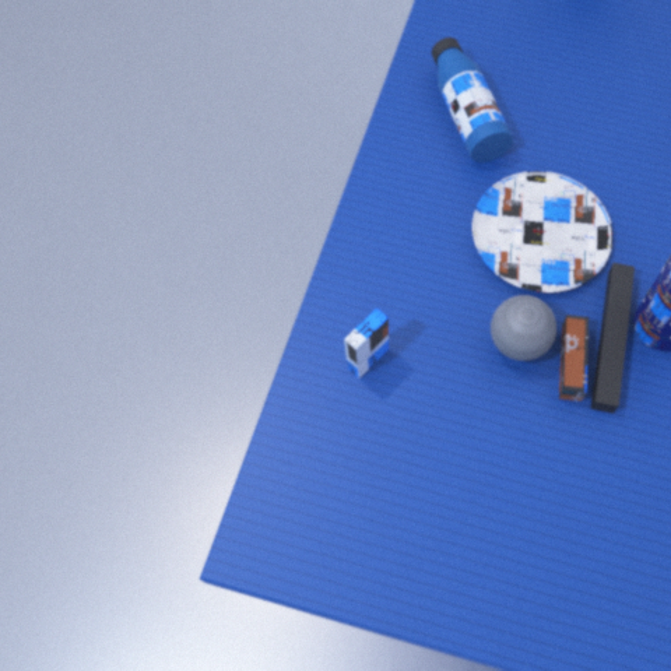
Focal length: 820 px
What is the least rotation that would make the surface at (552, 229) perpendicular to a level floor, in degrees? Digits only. 90
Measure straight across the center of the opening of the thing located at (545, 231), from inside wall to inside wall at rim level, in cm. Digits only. 13
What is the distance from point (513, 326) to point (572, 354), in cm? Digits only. 6
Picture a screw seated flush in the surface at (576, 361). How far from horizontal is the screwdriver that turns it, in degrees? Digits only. 90
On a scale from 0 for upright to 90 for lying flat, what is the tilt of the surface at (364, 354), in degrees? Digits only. 0
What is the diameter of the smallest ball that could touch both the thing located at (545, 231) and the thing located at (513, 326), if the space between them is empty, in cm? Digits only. 2
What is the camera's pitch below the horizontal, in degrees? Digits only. 66
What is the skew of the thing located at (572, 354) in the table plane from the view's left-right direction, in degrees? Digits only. 81
